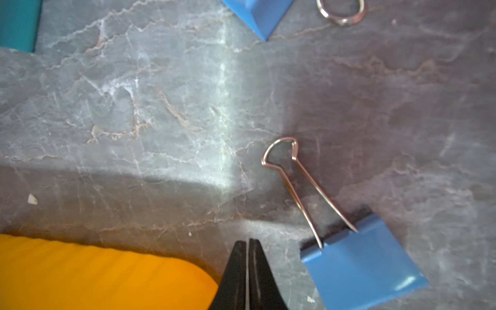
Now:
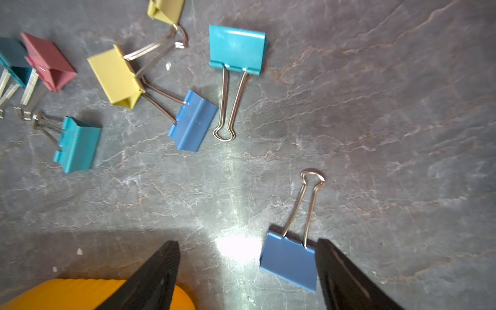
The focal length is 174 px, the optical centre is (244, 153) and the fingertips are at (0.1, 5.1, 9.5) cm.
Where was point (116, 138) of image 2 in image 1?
out of view
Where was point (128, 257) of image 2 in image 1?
[116, 218]
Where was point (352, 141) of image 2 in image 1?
out of view
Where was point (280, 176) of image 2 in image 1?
[432, 119]
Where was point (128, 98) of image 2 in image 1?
out of view
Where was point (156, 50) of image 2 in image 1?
out of view
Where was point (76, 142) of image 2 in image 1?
out of view
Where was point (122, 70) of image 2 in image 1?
out of view
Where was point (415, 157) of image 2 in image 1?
out of view
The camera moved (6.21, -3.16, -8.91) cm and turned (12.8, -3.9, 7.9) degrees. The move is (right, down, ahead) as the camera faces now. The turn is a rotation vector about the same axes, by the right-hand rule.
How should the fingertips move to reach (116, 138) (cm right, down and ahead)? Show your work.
Same point in image 1: out of view, so can't triangulate
Depth ≈ 20.2 cm
Right of the camera ≈ -15.0 cm
Down from the camera ≈ -1.5 cm
From the fingertips = (right, down, depth) − fingertips = (-15.0, -1.5, 20.2) − (0.1, 5.1, 9.5) = (-15.1, -6.6, 10.7) cm
Is that point where the fingertips would close? no
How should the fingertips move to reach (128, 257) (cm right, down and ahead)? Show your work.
Same point in image 1: (116, 218)
Lens distortion: small, but non-square pixels can throw off triangulation
Depth ≈ 21.1 cm
Right of the camera ≈ -14.1 cm
Down from the camera ≈ 11.8 cm
From the fingertips = (right, down, depth) − fingertips = (-14.1, 11.8, 21.1) − (0.1, 5.1, 9.5) = (-14.2, 6.7, 11.6) cm
Is that point where the fingertips would close? no
